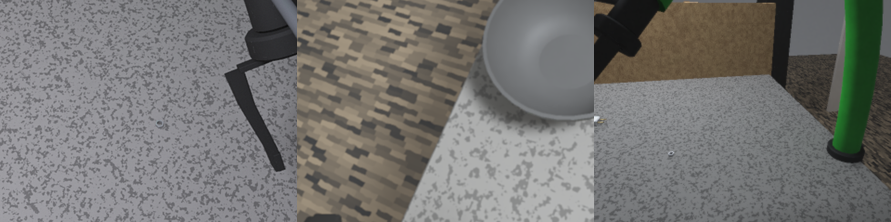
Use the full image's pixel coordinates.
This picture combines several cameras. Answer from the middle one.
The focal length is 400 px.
- Tell me if the bowl at (571, 43) is nearer to the camera than 200 millimetres. (yes/no)
= no
- Which of the spot at (422, 169) or the spot at (538, 196) is the shorter distance from the camera?
= spot at (538, 196)
- What's the 3D distance the spot at (586, 214) to the bowl at (571, 43) (mm)?
= 148
- Roughly how much farther back than the spot at (504, 91) is the spot at (402, 109) (mm)?
= 1050
- What's farther from the viewpoint: the spot at (586, 214) or the spot at (372, 17)?
= spot at (372, 17)
- Tell me the distance from the camera to the spot at (591, 154). Report lengths in mm.
= 322
- Could you tell me how far apart the spot at (422, 169) and the spot at (504, 91) really are (mm)?
= 987
